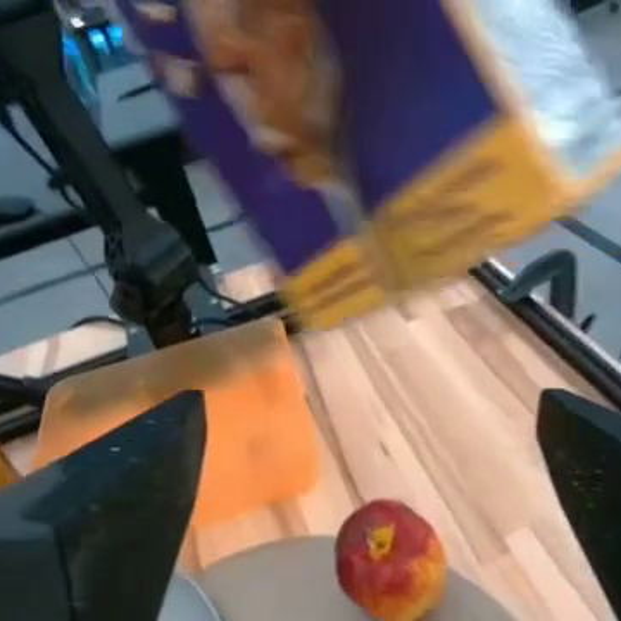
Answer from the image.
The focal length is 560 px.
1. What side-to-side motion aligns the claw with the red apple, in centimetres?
Right: 3.1 cm.
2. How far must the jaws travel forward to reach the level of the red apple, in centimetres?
18.1 cm.
